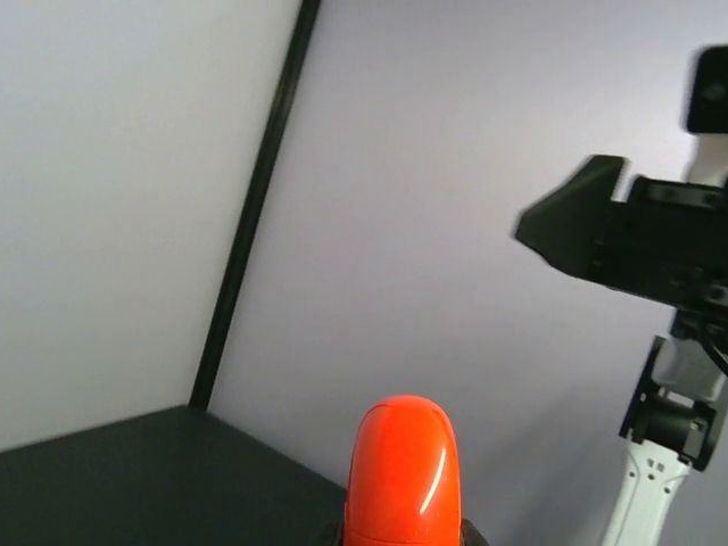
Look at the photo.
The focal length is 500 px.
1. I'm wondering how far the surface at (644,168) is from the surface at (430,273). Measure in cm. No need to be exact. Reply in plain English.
About 37 cm, straight-line.
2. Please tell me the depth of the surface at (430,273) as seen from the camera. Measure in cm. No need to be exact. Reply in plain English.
Somewhere near 87 cm.
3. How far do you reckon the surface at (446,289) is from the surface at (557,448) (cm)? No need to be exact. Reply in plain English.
Around 31 cm.
